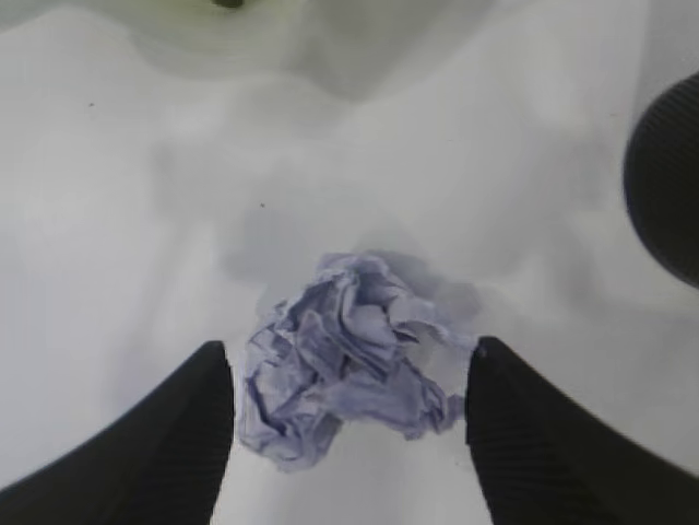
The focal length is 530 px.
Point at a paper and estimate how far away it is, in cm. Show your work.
Pixel: (350, 373)
Endpoints: (271, 460), (430, 301)
Size in pixels = √((430 − 271)² + (460 − 301)²) = 225 px
True size ≈ 6.2 cm
Depth = focal length × true size ÷ size in pixels = 530 × 6.2 ÷ 225 = 14.6 cm
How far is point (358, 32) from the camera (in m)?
0.193
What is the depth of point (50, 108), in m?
0.191
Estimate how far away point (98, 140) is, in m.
0.191
